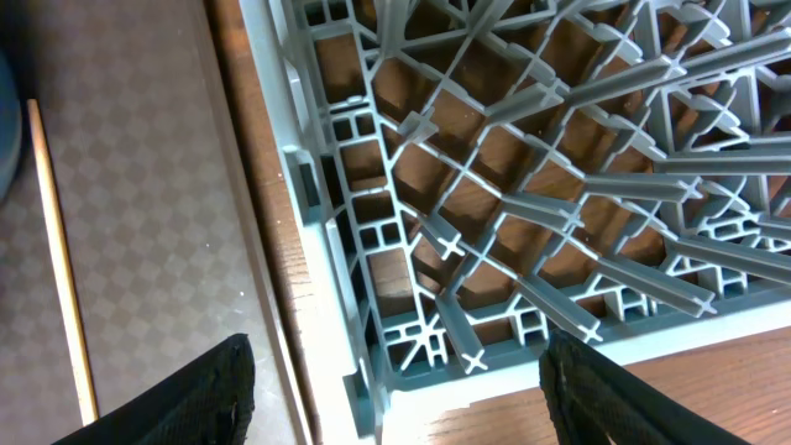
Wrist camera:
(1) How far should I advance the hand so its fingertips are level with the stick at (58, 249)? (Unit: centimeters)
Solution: Approximately 14.8 cm.
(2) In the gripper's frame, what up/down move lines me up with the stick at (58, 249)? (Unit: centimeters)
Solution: 5.0 cm down.
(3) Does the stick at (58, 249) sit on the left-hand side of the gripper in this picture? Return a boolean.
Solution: True
